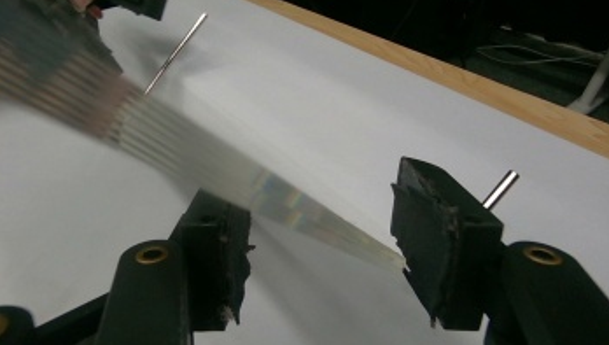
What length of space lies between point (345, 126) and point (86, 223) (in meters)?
0.204

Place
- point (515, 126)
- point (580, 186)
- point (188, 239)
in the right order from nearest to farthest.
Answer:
point (188, 239)
point (580, 186)
point (515, 126)

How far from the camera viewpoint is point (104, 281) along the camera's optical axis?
20.6cm

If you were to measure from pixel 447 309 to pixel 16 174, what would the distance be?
310 mm

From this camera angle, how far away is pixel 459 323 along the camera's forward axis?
0.080 meters

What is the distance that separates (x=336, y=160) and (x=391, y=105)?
0.303 ft

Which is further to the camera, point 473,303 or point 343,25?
point 343,25

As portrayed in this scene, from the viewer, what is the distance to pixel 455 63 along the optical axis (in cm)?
178.3

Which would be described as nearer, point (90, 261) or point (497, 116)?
point (90, 261)

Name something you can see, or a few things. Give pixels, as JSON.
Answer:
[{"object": "clear acrylic base plate", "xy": [177, 151]}]

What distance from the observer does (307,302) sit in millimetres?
199

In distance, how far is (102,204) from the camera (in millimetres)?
249

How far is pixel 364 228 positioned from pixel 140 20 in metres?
0.440

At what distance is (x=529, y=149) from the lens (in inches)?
11.69

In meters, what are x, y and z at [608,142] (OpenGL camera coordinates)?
(0.259, 0.025, -0.337)

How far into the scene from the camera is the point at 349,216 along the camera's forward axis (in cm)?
24.4

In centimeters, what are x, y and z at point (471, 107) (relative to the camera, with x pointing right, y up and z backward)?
(14.6, 5.7, -34.1)

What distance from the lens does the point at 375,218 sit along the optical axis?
24.4 centimetres
